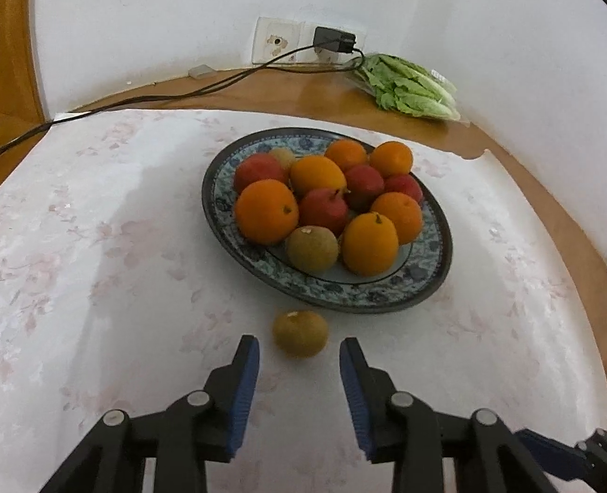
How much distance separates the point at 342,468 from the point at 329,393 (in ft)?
0.125

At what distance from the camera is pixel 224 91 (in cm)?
32.8

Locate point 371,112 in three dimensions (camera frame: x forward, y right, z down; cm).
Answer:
(37.6, 9.8, -19.5)

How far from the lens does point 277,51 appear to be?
41.3 cm

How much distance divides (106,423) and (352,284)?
0.137 m

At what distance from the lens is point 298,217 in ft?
0.524

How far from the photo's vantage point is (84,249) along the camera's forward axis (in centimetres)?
13.9

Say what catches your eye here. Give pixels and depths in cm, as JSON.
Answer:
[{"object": "tablecloth", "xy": [75, 279], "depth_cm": 12.6}]

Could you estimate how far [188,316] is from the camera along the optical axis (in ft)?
0.434

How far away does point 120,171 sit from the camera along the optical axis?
18.9cm

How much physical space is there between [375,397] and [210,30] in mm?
470

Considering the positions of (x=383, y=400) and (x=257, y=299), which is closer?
(x=383, y=400)

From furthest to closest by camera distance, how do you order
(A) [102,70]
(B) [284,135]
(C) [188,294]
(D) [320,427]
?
1. (A) [102,70]
2. (B) [284,135]
3. (C) [188,294]
4. (D) [320,427]

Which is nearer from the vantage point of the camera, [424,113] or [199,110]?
[199,110]

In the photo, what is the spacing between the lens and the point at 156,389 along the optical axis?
4.14 inches

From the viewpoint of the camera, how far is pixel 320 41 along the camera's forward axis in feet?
1.387

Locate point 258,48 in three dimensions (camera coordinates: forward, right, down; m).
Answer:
(0.390, -0.071, -0.331)

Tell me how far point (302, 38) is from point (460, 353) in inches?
20.67
